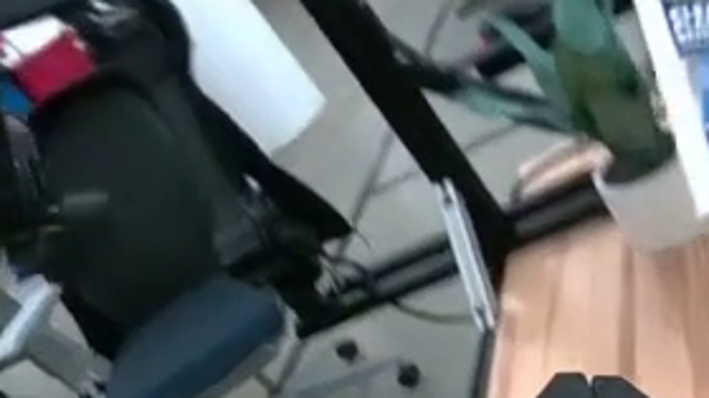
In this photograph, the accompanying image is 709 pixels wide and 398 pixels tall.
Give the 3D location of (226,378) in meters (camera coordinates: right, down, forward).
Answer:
(-0.301, 0.437, 2.059)

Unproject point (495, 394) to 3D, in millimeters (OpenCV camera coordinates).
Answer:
(120, 167, 691)

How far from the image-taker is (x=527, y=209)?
34.56 inches

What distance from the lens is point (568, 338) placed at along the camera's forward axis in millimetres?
687

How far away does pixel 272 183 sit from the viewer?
2.265 metres

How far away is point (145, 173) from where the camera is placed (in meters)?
2.264

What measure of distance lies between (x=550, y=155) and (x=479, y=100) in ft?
0.924

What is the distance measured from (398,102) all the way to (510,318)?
229mm

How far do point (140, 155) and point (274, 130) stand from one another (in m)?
2.787

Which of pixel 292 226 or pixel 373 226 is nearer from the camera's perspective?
pixel 292 226

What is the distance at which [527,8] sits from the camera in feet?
3.938

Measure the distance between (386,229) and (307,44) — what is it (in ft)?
8.892

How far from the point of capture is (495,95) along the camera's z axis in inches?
27.71

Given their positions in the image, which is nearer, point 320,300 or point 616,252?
point 616,252

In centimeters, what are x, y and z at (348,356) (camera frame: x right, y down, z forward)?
(-1.5, 50.6, 268.0)

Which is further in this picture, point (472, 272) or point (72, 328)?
point (72, 328)

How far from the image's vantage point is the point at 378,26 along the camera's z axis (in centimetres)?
77.4

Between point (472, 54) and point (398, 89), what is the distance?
0.487 metres

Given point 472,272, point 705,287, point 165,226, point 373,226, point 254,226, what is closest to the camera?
point 705,287

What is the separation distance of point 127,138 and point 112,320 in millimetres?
503

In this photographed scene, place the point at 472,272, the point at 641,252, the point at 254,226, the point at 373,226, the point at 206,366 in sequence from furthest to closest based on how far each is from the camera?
the point at 373,226 > the point at 206,366 > the point at 254,226 > the point at 472,272 > the point at 641,252

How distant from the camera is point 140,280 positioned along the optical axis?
2325 mm

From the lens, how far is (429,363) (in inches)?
92.85
